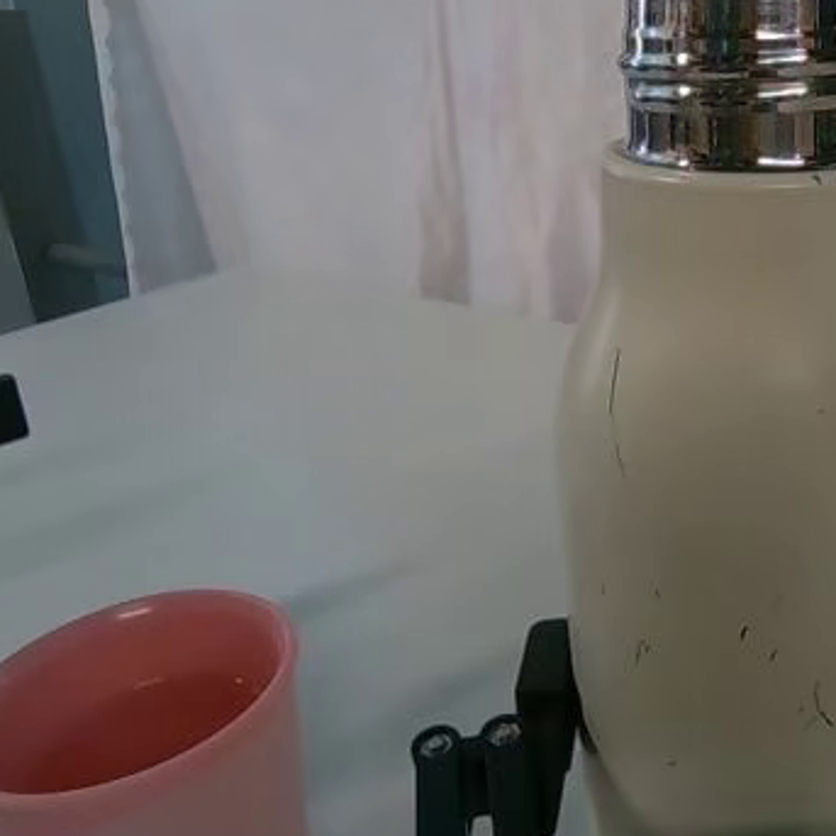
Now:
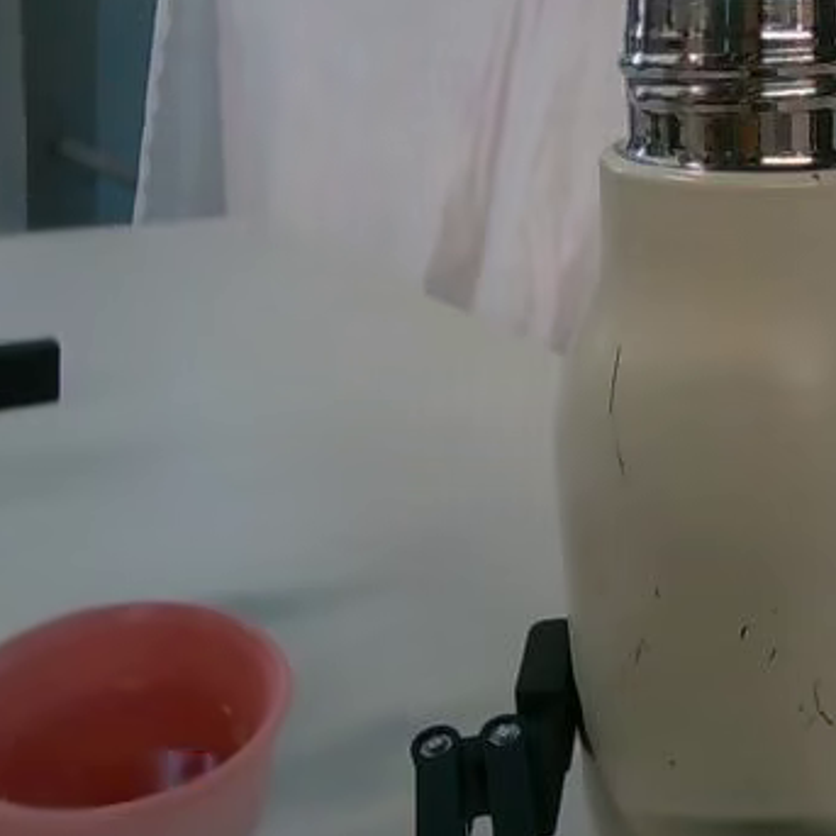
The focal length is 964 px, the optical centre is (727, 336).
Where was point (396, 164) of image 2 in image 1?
[363, 181]
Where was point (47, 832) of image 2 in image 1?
[69, 811]
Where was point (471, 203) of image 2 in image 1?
[444, 200]
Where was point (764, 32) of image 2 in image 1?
moved
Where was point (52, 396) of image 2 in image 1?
[20, 433]
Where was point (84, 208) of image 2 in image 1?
[89, 306]
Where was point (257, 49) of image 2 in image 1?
[205, 105]
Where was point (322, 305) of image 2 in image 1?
[321, 330]
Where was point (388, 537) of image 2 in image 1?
[416, 520]
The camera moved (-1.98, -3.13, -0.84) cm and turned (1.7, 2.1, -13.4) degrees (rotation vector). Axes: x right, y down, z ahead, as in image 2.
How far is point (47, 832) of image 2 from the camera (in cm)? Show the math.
Match in image 1: (69, 811)
Lens distortion: too large to triangulate
Depth by eye ≈ 18.2 cm
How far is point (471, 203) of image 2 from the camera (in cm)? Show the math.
Match in image 1: (444, 200)
Lens distortion: small
Without the rotation = (444, 200) rotated by (-1.7, -2.1, 13.4) degrees = (443, 161)
Shift in y = 161 - 203 = -42 px
Pixels from centre = 161 - 336 = -175 px
Depth = (focal length * move down - pixels from centre * move ahead) / shift = (964 * (-3.13) - (-175) * (-0.84)) / (-42) = (-3017.32 - 147) / (-42) = -3164.32 / (-42) = 75.3 cm
